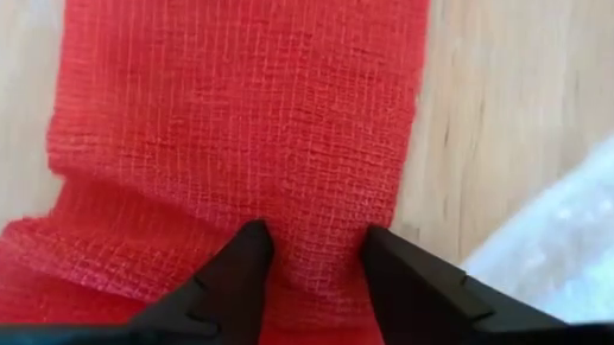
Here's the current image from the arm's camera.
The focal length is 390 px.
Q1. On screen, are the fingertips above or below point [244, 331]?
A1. The fingertips appear above point [244, 331] in the picture.

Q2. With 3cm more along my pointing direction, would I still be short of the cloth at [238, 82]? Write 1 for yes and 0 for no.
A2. 0

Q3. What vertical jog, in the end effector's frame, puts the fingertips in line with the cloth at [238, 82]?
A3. Shift 4.4cm up.

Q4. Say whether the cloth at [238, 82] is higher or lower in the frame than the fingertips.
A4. In the frame, the cloth at [238, 82] appears higher than the fingertips.

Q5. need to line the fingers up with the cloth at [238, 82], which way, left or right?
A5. Going by the photo, left.

